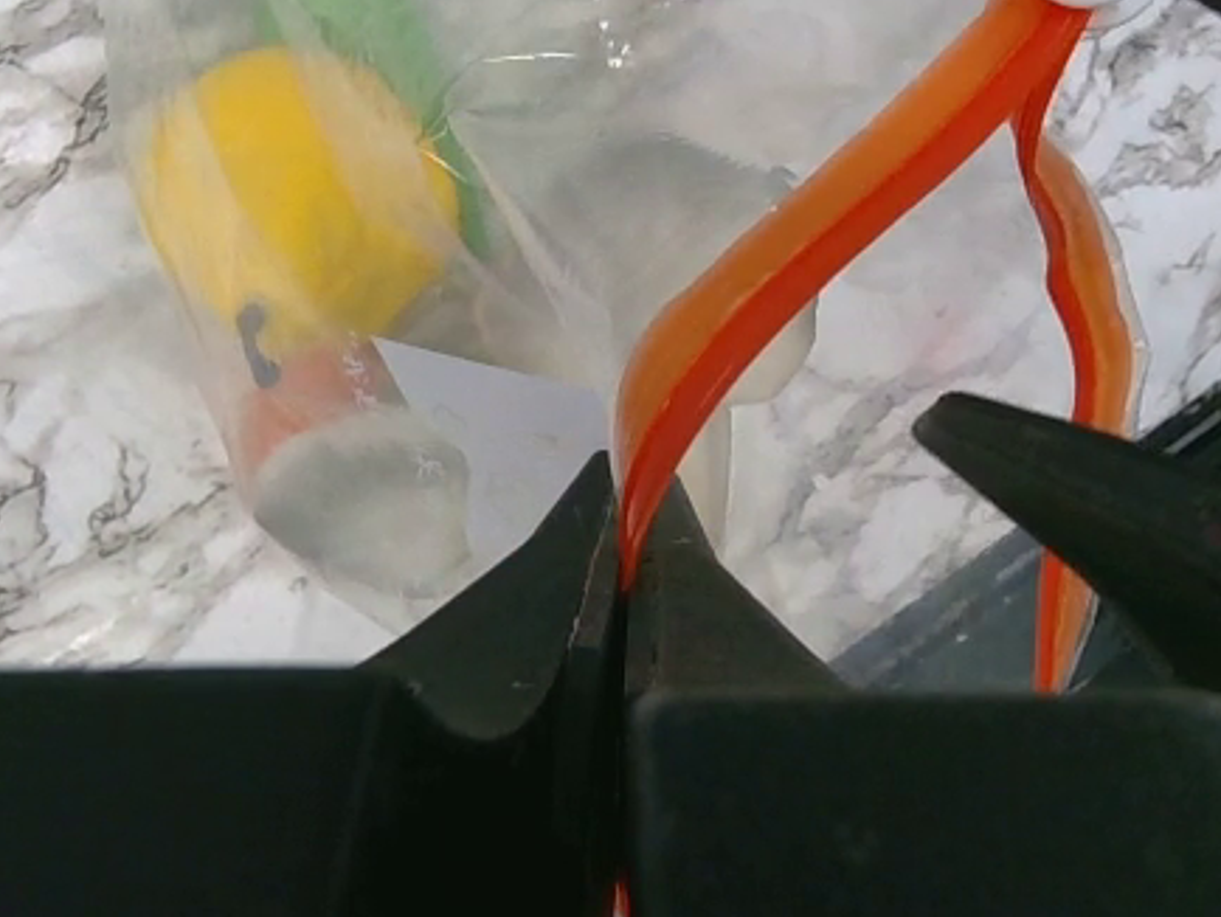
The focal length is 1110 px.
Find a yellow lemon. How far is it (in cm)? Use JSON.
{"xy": [296, 201], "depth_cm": 28.7}
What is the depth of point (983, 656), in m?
0.479
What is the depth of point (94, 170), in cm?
31.4
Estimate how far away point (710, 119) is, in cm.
35.9
